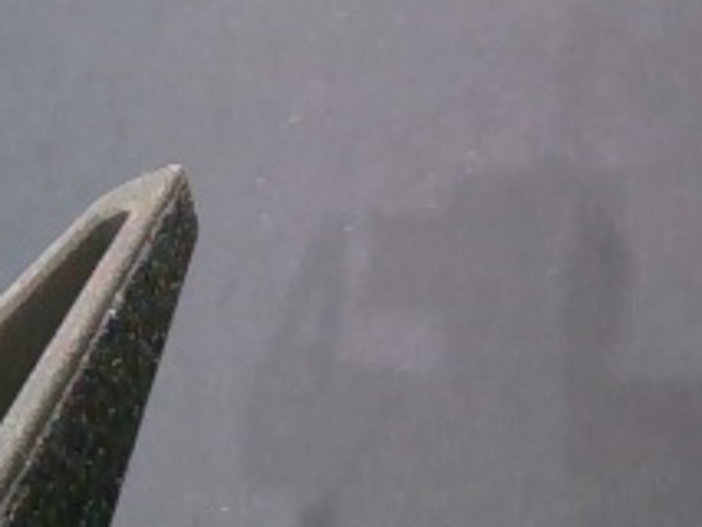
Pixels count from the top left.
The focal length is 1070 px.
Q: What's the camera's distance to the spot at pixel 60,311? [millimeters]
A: 106 millimeters
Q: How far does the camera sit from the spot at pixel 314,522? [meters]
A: 0.236 meters
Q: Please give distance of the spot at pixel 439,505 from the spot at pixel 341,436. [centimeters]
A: 2.7 centimeters
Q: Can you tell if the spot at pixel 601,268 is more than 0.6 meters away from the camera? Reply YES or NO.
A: NO
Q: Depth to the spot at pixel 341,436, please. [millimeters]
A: 243 millimeters
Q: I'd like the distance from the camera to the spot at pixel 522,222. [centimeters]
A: 25.7 centimeters
